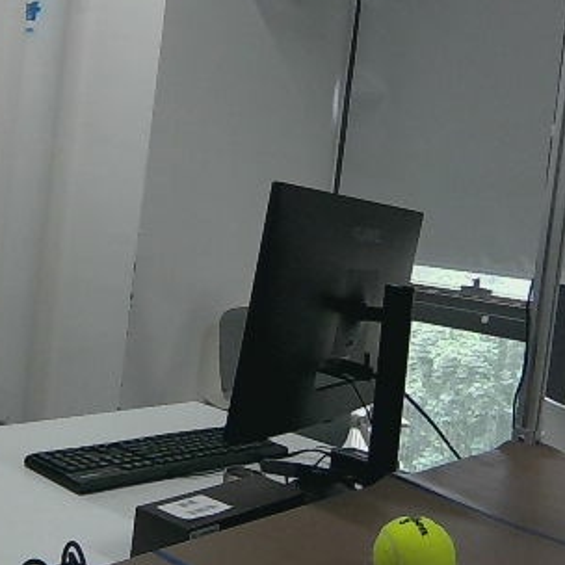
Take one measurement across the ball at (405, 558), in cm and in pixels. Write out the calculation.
Real size ~ 6.6 cm
Edge pixels: (374, 558), (454, 558)
Size in the image = 454 - 374 = 80 px
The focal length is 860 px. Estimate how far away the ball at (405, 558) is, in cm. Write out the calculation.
Depth = focal length * real size / size in the image = 860 * 6.6 / 80 = 71.0 cm
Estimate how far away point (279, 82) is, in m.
2.86
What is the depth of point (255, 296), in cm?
101.0
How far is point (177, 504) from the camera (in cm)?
99.2
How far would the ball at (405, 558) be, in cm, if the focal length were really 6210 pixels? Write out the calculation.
Depth = focal length * real size / size in the image = 6210 * 6.6 / 80 = 512.3 cm
